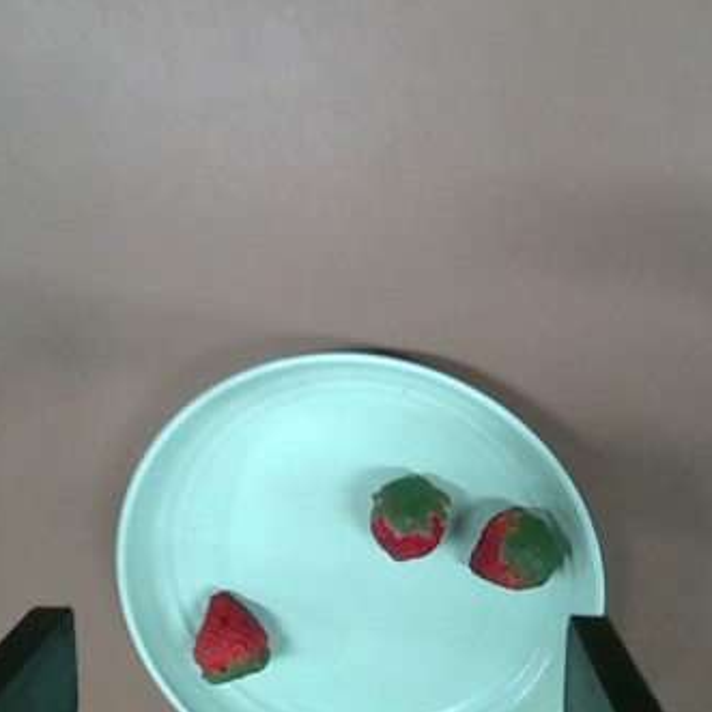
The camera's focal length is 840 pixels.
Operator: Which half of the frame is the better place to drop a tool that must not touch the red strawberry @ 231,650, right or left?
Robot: right
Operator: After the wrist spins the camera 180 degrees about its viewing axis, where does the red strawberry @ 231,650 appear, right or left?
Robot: right
